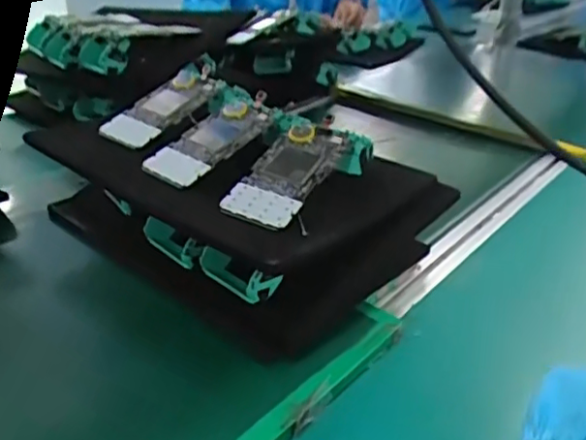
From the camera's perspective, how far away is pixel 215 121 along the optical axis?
63.1cm

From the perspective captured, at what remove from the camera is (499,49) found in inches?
67.00

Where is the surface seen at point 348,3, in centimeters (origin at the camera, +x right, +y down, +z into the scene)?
(13.2, -51.8, 148.7)

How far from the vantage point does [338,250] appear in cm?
53.3

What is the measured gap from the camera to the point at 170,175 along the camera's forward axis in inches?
22.45

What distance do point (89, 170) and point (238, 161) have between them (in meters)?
0.14

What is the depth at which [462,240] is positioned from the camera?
0.78m

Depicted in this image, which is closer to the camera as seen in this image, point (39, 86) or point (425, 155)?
point (39, 86)

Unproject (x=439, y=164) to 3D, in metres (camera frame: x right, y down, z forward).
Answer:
(0.263, -0.100, 1.115)

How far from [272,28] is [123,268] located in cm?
73.7

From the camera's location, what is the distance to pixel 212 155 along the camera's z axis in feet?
1.93

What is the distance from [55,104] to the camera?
0.97 m

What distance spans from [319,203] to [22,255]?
393 mm

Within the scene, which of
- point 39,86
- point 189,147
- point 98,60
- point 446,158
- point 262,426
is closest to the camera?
point 262,426

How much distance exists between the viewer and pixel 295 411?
1.516ft

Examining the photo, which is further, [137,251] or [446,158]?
[446,158]

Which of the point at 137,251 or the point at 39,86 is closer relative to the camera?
the point at 137,251

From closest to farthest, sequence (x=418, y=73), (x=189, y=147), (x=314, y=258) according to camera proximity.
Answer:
(x=314, y=258) → (x=189, y=147) → (x=418, y=73)

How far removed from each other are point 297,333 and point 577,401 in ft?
0.88

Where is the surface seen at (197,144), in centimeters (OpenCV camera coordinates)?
(-9.3, -7.3, 60.2)

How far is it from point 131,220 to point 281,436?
0.972 ft

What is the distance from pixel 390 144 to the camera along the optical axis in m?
1.09

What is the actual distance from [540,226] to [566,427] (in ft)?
2.18
